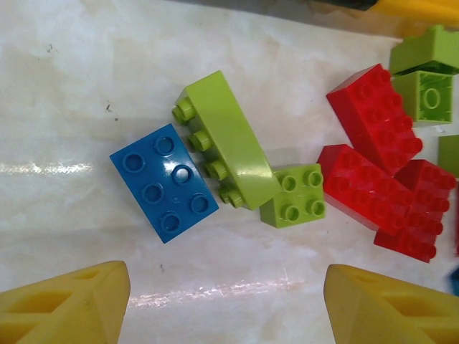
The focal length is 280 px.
Compared with the spot now at the image centre, does the small blue studded plastic brick at (156, 168) slip out of the picture earlier or later when the camera turns right? Earlier.
Counting the long red lego at (367, 105) and the small blue studded plastic brick at (156, 168), how many lie further right in the image than the small blue studded plastic brick at (156, 168): none or one? One.
Suppose the image is a map with north at the bottom. Is the small blue studded plastic brick at (156, 168) north of the long red lego at (367, 105)? Yes.
